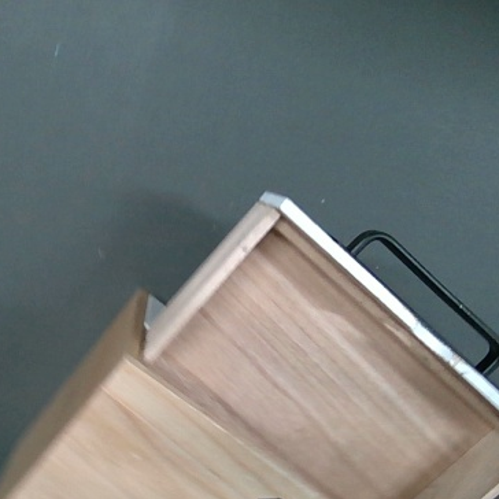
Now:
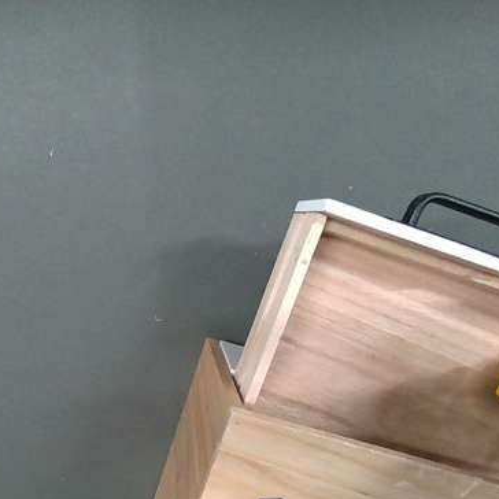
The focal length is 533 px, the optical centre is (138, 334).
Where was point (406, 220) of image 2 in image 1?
[350, 247]
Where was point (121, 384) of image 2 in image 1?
[44, 301]
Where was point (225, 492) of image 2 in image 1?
[94, 430]
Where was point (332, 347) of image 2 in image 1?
[243, 338]
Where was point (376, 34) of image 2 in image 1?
[403, 64]
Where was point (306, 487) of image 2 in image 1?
[167, 450]
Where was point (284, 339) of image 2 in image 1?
[203, 313]
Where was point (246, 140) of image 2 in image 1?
[246, 115]
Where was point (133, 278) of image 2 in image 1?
[92, 205]
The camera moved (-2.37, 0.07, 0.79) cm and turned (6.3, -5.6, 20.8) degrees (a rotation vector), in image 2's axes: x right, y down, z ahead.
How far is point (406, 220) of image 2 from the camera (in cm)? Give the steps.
Same point in image 1: (350, 247)
Lens distortion: small
With the camera's turn undone = (350, 247) rotated by (-6.3, 5.6, -20.8) degrees = (371, 223)
Disparity in x = 371 − 406 = -35 px
Pixels from centre = 371 − 138 = 233 px
Depth = (focal length × move right − pixels from centre × move ahead) ÷ disparity = (533 × (-2.37) − 233 × 0.79) ÷ (-35) = (-1263.21 − 184.07) ÷ (-35) = -1447.28 ÷ (-35) = 41.4 cm
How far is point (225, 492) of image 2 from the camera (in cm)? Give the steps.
Same point in image 1: (94, 430)
Lens distortion: small
With the camera's turn undone = (94, 430) rotated by (-6.3, 5.6, -20.8) degrees = (193, 491)
Disparity in x = 193 − 225 = -32 px
Pixels from centre = 193 − 138 = 55 px
Depth = (focal length × move right − pixels from centre × move ahead) ÷ disparity = (533 × (-2.37) − 55 × 0.79) ÷ (-32) = (-1263.21 − 43.45) ÷ (-32) = -1306.66 ÷ (-32) = 40.8 cm
